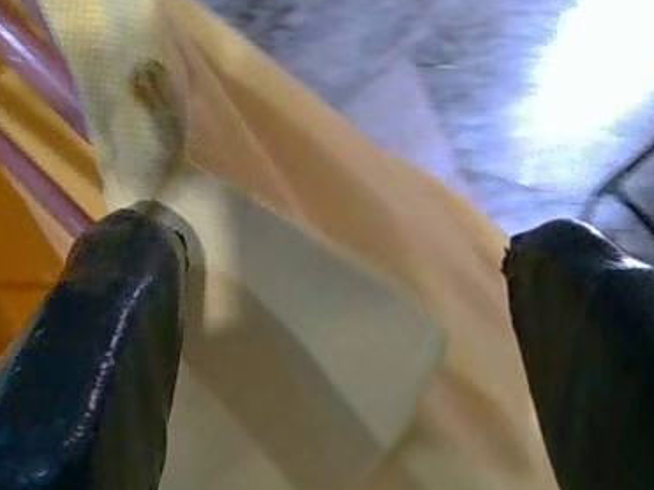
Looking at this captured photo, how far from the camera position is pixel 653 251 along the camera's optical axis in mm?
1127

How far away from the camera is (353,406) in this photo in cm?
11.2

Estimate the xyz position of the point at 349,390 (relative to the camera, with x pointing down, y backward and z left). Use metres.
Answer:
(0.022, -0.111, -0.004)

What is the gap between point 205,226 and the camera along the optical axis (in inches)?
4.12

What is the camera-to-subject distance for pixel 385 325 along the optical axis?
0.112 metres

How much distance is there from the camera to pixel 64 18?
0.102m

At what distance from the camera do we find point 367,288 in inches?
4.39

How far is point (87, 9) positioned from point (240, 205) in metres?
0.036

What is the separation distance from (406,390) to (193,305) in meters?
0.037

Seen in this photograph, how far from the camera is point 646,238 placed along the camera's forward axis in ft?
3.719

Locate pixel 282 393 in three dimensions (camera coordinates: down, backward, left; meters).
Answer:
(0.023, -0.110, 0.007)

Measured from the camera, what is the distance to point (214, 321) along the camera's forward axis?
104 mm

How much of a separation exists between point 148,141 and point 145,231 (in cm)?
2.1

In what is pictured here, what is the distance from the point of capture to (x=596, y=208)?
1.132m

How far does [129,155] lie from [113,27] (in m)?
0.018

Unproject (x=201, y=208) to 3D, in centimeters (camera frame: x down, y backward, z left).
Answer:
(-0.5, -10.5, 1.8)

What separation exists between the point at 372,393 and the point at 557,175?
1.096 m
